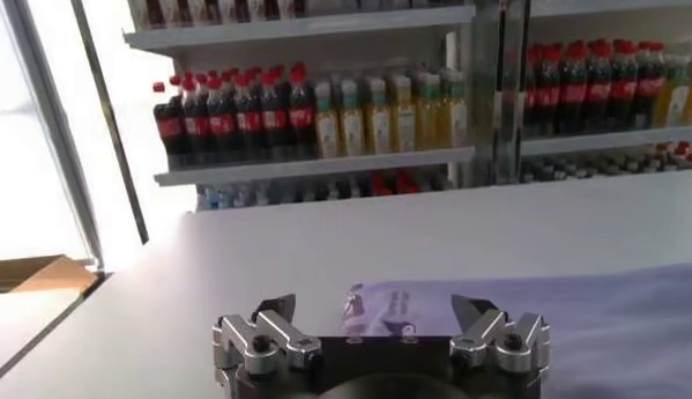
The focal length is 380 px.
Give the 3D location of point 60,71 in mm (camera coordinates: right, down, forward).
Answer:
(-1200, -538, 1619)

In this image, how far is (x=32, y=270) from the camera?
1776 mm

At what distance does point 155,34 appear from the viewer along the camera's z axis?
0.970m

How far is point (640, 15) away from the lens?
1.310 m

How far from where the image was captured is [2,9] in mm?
1518

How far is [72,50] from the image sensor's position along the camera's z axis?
5.213 ft

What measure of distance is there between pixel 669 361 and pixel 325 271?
0.885 feet

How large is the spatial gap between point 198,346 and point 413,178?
1.061m

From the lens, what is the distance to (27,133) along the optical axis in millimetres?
1696

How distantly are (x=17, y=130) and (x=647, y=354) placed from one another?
2.225 metres

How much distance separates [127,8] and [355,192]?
78.4 centimetres

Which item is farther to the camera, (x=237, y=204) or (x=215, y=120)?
(x=237, y=204)

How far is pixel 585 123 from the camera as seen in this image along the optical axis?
1.085 metres

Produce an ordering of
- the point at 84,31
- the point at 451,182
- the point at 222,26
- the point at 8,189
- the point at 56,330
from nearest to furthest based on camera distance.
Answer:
the point at 56,330, the point at 84,31, the point at 222,26, the point at 451,182, the point at 8,189

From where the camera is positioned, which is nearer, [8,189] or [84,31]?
[84,31]

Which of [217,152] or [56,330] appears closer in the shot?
[56,330]

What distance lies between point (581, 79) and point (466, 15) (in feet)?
1.224

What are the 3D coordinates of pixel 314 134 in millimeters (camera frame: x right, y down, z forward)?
(-86, -179, 1066)

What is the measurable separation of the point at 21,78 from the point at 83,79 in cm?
25.6

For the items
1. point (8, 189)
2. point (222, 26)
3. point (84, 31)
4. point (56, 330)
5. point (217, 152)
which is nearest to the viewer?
point (56, 330)

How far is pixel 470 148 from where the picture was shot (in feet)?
3.428

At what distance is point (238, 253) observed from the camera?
42.4cm

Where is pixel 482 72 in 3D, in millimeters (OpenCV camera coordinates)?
(354, -329, 989)
